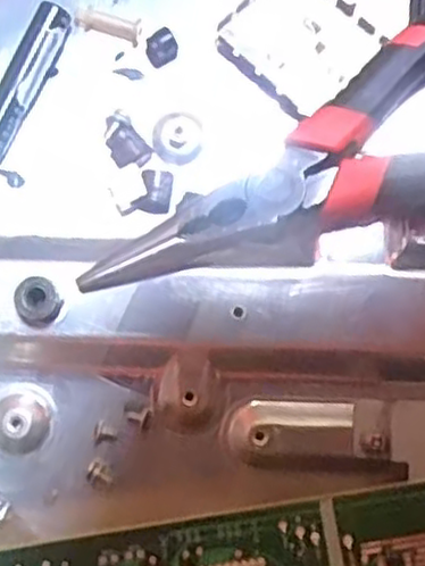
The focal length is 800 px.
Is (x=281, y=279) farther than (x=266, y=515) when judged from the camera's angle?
Yes

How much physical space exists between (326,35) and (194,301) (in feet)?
0.308

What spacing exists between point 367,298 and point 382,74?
0.200 ft

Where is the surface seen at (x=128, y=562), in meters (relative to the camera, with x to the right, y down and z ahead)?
(-0.020, 0.066, 0.193)

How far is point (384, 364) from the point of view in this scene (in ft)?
0.726

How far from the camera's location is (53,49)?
228mm

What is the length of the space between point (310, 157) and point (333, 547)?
9.8cm

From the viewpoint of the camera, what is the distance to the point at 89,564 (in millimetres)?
193

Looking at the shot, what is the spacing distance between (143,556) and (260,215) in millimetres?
89

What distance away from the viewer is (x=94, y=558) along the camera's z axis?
0.193m

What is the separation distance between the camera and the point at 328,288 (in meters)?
0.222

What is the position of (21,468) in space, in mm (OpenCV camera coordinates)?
(-53, 51, 222)

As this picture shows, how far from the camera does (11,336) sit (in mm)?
218

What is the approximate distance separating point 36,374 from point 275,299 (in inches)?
2.75

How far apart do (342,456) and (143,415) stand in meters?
0.055

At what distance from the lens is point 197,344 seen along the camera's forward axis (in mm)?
221

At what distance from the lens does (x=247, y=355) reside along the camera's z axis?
0.727ft

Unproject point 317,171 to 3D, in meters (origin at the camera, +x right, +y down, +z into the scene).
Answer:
(0.028, -0.030, 0.213)

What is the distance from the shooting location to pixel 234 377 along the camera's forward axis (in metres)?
0.222

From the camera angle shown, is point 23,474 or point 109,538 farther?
point 23,474

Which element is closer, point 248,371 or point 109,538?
point 109,538
